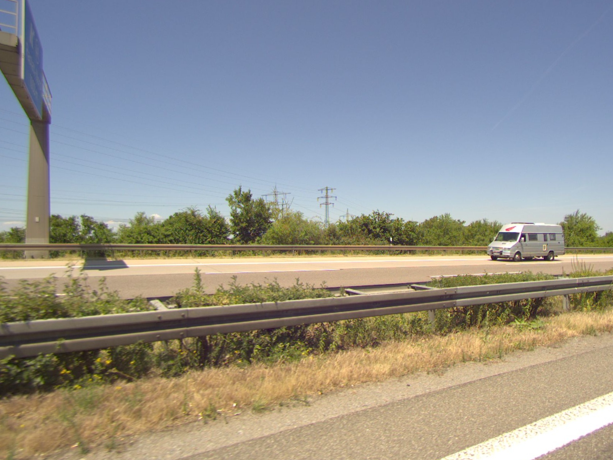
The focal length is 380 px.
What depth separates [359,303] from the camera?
16.4 ft

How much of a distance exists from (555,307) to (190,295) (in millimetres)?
7032

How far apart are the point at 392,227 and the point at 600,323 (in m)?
26.0

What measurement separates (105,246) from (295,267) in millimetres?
10562

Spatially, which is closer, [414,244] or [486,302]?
[486,302]

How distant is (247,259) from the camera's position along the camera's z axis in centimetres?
1964

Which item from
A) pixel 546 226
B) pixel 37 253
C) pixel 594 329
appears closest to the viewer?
pixel 594 329

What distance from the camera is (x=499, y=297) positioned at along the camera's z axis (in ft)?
20.5

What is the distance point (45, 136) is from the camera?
19.9 m

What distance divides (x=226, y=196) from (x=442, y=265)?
16.9 meters

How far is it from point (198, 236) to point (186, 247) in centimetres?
108

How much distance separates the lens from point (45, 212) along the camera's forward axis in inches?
775

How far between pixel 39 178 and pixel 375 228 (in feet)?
76.3

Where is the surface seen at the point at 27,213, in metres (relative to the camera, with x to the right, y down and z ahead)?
(-13.54, -0.78, 19.34)

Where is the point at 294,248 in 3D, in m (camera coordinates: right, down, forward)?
(-0.79, 1.32, 27.78)

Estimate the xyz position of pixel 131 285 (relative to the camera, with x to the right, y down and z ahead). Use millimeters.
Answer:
(-4738, 1447, 10610)

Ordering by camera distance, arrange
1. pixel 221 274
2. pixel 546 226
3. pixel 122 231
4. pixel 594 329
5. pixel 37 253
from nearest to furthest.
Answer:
pixel 594 329, pixel 221 274, pixel 37 253, pixel 122 231, pixel 546 226

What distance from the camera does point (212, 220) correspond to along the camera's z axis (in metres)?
25.5

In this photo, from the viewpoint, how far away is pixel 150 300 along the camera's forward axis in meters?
4.18

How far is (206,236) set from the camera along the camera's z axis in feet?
81.9

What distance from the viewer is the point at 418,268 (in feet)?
55.0

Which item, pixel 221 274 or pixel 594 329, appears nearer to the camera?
pixel 594 329

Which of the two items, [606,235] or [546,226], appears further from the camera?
[606,235]
